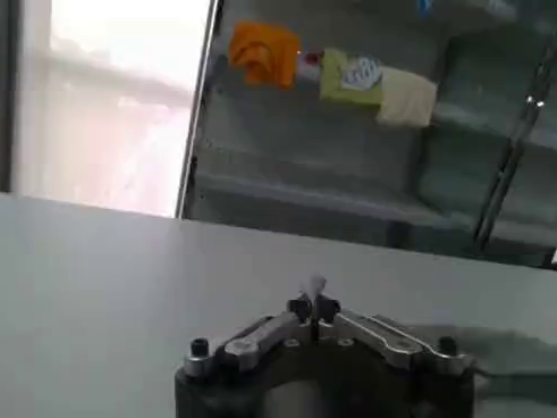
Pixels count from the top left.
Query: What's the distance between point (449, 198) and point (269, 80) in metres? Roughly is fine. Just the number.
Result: 0.8
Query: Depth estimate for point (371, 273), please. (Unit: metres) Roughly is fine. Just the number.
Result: 0.5
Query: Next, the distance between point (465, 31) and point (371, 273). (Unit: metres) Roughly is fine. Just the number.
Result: 1.3
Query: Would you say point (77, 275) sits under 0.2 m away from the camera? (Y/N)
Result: N.
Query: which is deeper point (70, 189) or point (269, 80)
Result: point (70, 189)
